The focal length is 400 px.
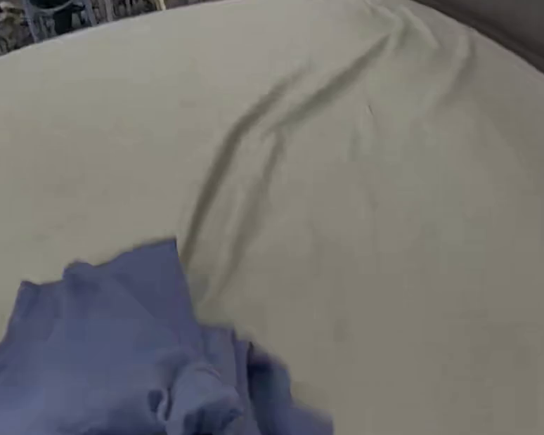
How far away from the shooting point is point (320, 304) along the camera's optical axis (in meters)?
0.268

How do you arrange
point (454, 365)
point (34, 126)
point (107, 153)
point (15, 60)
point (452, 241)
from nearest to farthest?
point (454, 365)
point (452, 241)
point (107, 153)
point (34, 126)
point (15, 60)

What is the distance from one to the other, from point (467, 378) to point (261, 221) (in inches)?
7.75

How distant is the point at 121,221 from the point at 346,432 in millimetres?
257

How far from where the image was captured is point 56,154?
457 millimetres

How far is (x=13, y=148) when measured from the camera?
0.491m

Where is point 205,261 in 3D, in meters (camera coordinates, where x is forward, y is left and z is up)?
(0.301, 0.050, -0.033)

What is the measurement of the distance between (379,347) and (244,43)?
0.656 metres

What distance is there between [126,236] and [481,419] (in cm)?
29.9

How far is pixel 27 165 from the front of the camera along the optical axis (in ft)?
1.460

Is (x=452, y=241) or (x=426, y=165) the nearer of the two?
(x=452, y=241)

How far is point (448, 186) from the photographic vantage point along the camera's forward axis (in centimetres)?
36.5

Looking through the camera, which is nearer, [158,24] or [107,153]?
[107,153]

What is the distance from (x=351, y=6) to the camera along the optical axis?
96.8cm

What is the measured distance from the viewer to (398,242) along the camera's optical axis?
0.312 metres

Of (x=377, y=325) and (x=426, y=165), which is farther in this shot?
(x=426, y=165)

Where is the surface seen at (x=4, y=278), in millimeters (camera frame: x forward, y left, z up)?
(294, 233, -49)

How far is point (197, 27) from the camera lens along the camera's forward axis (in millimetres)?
893

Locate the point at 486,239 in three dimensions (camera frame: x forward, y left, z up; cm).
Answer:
(31.3, -18.2, -1.2)

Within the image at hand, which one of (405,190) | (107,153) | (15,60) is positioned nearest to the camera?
(405,190)

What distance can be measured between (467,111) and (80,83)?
2.106ft

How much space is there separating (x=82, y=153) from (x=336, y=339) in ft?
1.227

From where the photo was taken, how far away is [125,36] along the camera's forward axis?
36.58 inches
